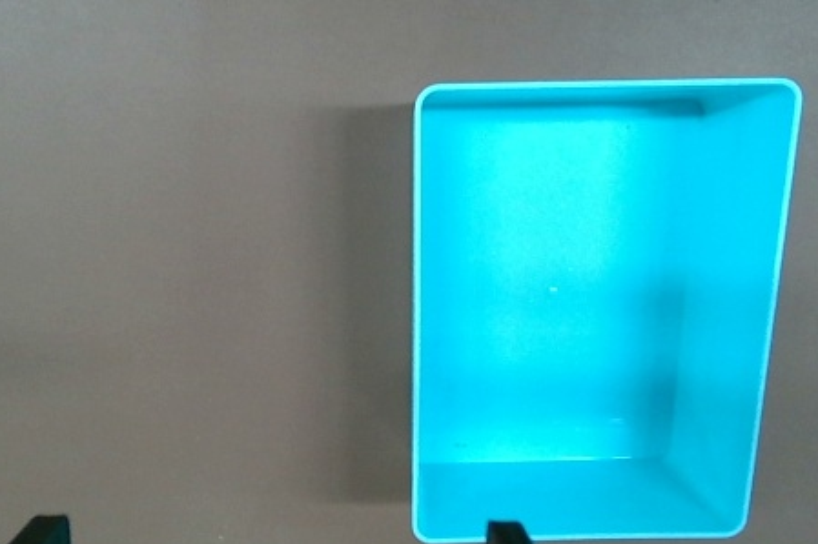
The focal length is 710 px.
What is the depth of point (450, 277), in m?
0.56
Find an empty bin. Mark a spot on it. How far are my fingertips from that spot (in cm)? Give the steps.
Where the fingertips would meet: pixel (286, 535), depth ~ 16.4 cm
Empty bin: pixel (720, 297), depth ~ 51.7 cm
Ahead = object depth - fingertip depth = 51.7 - 16.4 = 35.3 cm
Right of the fingertips ~ 29.7 cm
Down from the fingertips ~ -4.6 cm
Straight-line distance = sqrt(ahead**2 + right**2 + down**2) = sqrt(35.3**2 + 29.7**2 + (-4.6)**2) = 46.4 cm
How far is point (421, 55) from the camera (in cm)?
52.7
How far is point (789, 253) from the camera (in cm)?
55.9
